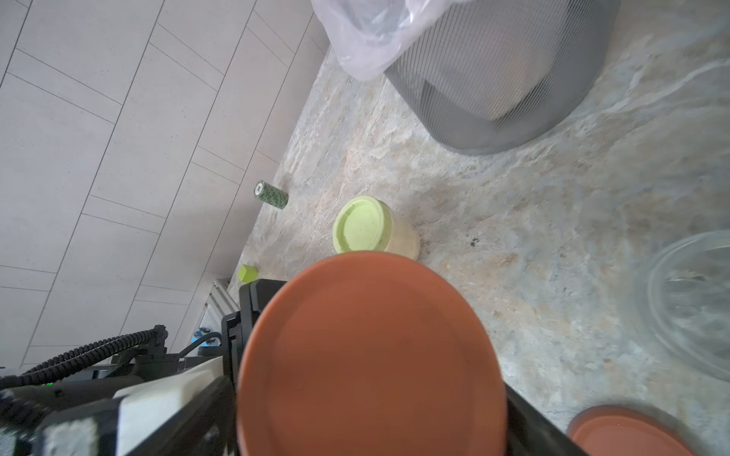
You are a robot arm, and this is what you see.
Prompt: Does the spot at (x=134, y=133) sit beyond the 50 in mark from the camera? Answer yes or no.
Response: No.

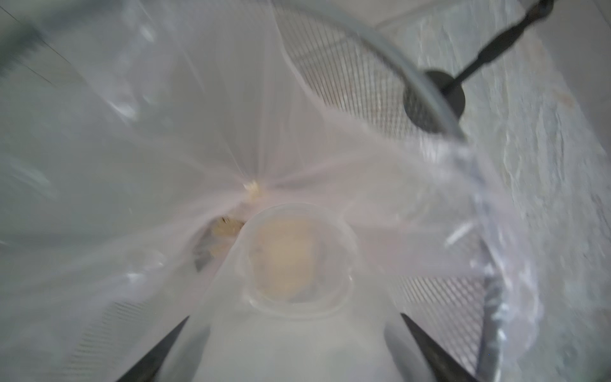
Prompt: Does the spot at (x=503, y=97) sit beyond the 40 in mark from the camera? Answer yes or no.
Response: No.

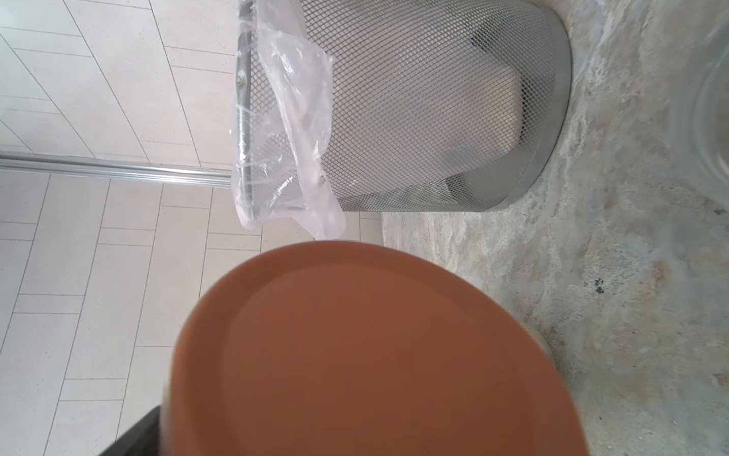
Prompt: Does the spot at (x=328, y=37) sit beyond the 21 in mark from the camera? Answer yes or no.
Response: No.

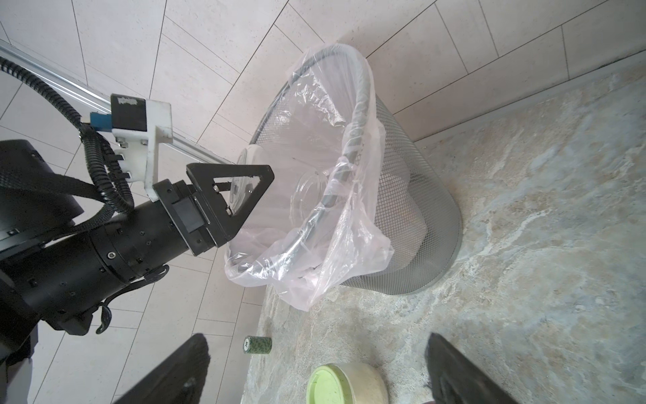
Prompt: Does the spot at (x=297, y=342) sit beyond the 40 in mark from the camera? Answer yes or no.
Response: No.

